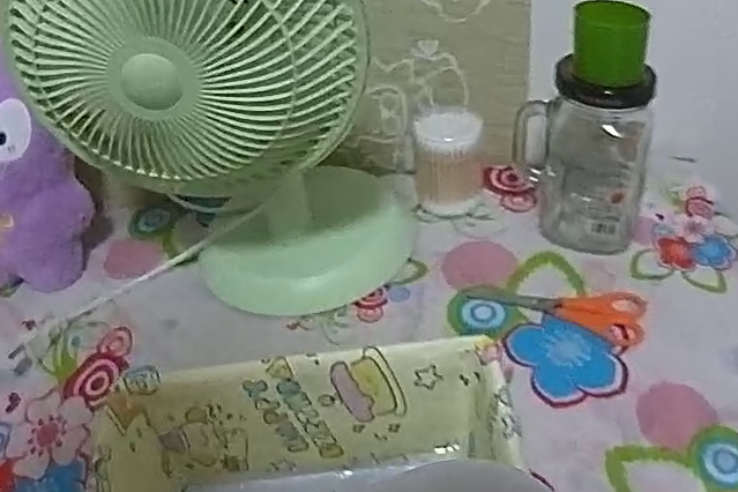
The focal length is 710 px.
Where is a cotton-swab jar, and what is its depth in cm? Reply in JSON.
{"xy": [448, 157], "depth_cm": 54.0}
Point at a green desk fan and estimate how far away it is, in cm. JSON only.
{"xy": [192, 82], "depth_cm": 32.8}
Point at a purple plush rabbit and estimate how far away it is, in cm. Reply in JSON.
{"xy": [13, 186], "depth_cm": 48.3}
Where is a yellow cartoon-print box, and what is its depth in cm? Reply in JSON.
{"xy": [313, 417], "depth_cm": 36.4}
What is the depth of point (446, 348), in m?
0.349
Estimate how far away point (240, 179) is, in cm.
41.0
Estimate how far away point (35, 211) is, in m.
0.499
